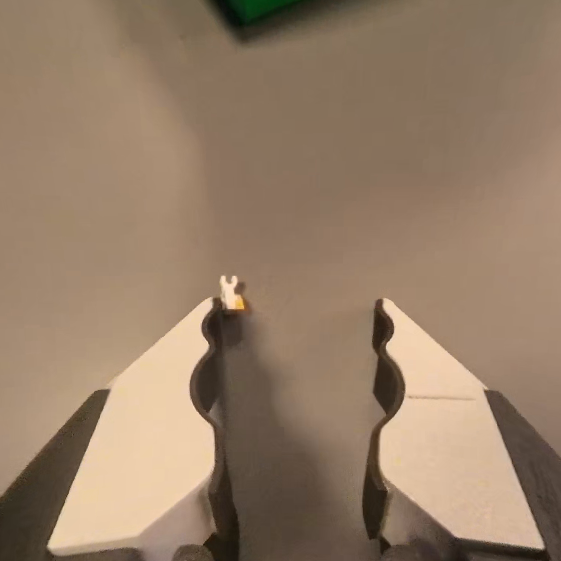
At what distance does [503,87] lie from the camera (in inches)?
7.62

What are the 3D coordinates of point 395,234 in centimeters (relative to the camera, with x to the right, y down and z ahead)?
(4.7, -1.6, 16.6)

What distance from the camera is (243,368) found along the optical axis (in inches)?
5.76

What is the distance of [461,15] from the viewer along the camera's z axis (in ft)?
0.694

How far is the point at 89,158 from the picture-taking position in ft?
0.609

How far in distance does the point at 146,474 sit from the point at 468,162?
0.174 m

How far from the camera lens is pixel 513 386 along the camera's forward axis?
0.456ft

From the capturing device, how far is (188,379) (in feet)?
0.308

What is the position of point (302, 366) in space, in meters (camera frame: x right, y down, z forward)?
(0.009, 0.034, 0.146)

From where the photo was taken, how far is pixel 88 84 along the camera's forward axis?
0.661ft

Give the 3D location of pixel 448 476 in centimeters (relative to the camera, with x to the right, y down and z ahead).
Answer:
(3.0, 3.6, 6.6)

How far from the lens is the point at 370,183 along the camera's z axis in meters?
0.176

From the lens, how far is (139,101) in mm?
197

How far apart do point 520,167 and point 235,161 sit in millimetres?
122
